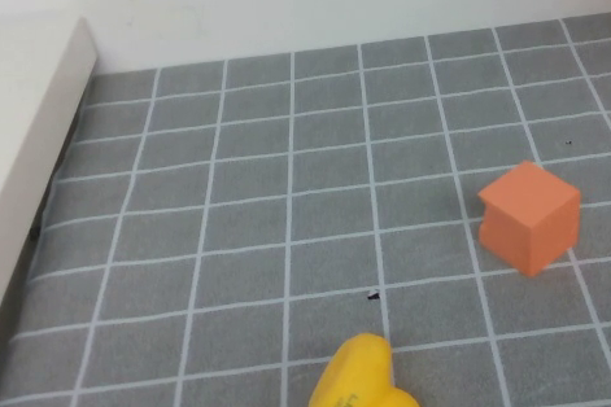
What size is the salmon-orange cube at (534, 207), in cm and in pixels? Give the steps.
Real size ~ 5.1 cm
Edge pixels: (500, 259), (555, 177)
Size in the image = sqrt((555 - 500)**2 + (259 - 177)**2) = 99 px
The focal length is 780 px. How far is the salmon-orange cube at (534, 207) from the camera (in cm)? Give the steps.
Depth = focal length * real size / size in the image = 780 * 5.1 / 99 = 40.2 cm
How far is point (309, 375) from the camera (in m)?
0.365
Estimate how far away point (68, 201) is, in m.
0.479
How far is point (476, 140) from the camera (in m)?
0.488
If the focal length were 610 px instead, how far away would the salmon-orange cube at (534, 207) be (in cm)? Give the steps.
Depth = focal length * real size / size in the image = 610 * 5.1 / 99 = 31.4 cm
